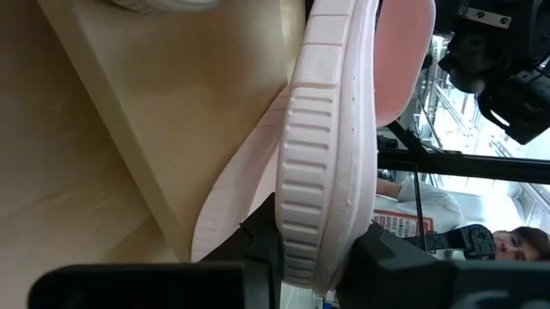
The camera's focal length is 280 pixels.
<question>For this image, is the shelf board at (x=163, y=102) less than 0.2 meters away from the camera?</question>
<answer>Yes.</answer>
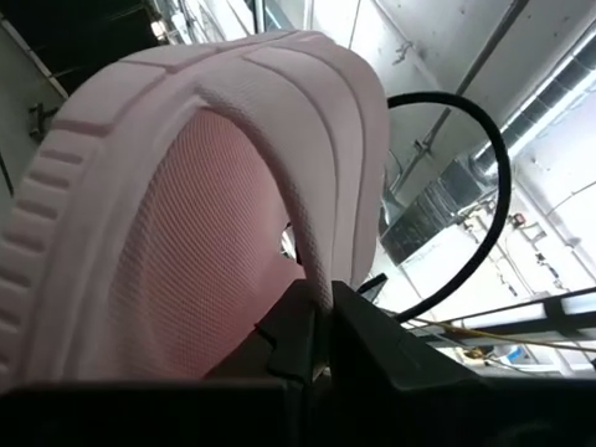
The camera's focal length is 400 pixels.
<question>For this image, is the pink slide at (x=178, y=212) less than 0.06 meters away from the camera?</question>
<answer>No.</answer>
